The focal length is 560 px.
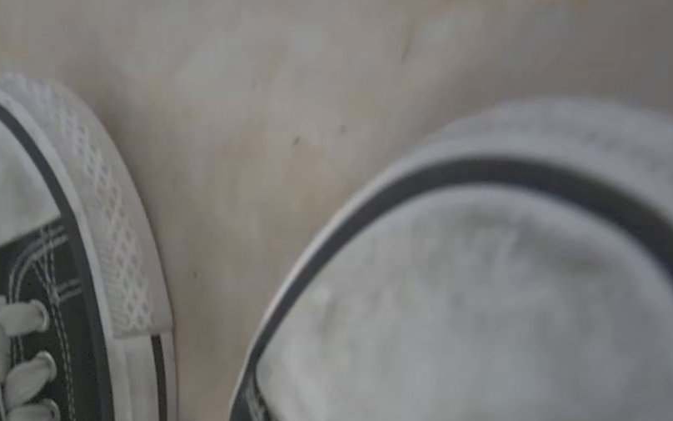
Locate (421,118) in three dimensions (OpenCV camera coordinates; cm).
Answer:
(1.5, -1.6, 12.6)

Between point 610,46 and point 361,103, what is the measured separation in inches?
1.72

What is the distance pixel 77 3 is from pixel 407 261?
0.172 metres

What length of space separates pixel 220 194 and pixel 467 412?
3.94 inches

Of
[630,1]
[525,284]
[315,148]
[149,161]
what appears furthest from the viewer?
[149,161]

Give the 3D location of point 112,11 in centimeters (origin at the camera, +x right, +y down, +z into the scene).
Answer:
(-7.3, -6.0, 18.5)

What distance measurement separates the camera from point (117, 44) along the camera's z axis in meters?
0.183

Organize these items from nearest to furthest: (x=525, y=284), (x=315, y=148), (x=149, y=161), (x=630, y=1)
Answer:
(x=525, y=284) < (x=630, y=1) < (x=315, y=148) < (x=149, y=161)

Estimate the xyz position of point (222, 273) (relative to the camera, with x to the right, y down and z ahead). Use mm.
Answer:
(-31, 16, 155)

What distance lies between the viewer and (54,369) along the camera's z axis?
5.82 inches

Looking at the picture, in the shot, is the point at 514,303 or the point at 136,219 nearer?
the point at 514,303

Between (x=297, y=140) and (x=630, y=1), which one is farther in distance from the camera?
(x=297, y=140)

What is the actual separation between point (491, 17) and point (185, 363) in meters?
0.109

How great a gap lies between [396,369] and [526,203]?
0.024 metres

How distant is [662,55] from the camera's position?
0.351 ft

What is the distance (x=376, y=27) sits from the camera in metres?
0.133

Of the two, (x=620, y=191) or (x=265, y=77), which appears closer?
(x=620, y=191)

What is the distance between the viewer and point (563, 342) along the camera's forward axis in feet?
0.222

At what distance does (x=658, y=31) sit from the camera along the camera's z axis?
0.353 feet

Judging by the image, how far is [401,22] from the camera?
130 mm

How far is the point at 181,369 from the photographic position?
0.162 meters

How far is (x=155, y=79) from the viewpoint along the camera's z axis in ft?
0.565

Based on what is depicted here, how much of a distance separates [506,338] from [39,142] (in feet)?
0.434
